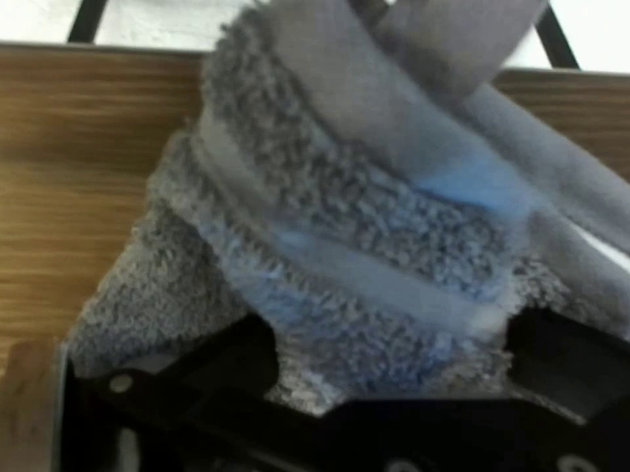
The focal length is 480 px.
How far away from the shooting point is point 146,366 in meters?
0.110

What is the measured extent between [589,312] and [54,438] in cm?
13.1

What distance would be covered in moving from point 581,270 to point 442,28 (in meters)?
0.073

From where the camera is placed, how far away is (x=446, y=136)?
112 millimetres

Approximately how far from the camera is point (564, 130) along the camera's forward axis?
0.128m

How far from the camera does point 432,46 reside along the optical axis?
109mm

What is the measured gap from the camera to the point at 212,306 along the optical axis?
0.121m

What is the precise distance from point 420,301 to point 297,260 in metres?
0.032

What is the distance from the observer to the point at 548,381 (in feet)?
0.403

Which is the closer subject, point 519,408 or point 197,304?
point 519,408

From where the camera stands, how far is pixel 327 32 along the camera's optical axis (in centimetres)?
10.5

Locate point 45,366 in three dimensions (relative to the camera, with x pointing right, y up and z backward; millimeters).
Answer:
(-53, -26, -93)

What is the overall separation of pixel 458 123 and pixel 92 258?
10.1cm

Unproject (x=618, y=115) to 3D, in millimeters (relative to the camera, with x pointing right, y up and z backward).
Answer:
(78, 31, -128)

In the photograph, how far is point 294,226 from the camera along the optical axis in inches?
4.39

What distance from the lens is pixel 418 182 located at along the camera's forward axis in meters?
0.113

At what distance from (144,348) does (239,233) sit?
0.119 ft

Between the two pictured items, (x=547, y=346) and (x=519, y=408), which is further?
(x=547, y=346)

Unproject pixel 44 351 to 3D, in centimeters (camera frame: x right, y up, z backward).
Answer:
(-5.6, -2.4, -9.7)
